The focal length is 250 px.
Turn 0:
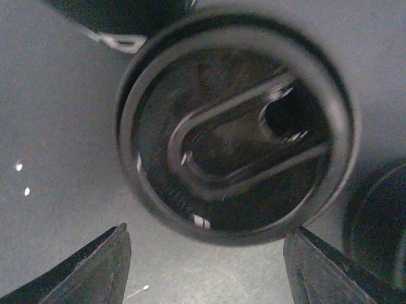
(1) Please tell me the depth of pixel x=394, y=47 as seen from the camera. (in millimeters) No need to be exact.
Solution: Looks like 130 millimetres.
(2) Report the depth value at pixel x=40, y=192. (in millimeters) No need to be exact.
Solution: Maybe 132 millimetres.
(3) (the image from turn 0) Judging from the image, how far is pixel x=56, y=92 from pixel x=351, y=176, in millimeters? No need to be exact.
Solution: approx 165 millimetres
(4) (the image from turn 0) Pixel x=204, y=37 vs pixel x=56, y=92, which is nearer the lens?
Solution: Pixel x=204, y=37, by the look of it.
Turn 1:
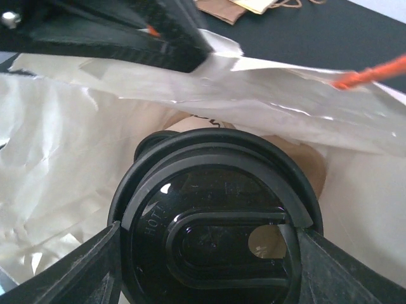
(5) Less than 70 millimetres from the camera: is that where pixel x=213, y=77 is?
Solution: No.
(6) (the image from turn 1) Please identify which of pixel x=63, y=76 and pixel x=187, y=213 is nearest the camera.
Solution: I'd say pixel x=187, y=213.
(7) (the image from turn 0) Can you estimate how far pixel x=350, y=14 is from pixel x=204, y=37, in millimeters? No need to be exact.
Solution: About 104 millimetres.
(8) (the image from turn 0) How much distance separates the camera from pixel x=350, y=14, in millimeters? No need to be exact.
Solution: Estimated at 129 millimetres.
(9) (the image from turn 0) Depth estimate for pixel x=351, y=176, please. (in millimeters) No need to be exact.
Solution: Depth: 135 millimetres.
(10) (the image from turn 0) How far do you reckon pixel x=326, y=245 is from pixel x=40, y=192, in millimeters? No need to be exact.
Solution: Looks like 137 millimetres.
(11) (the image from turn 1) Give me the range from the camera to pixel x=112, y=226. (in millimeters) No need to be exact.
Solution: Estimated at 89 millimetres.
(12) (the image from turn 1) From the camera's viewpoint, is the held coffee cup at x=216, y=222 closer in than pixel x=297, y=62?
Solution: Yes.
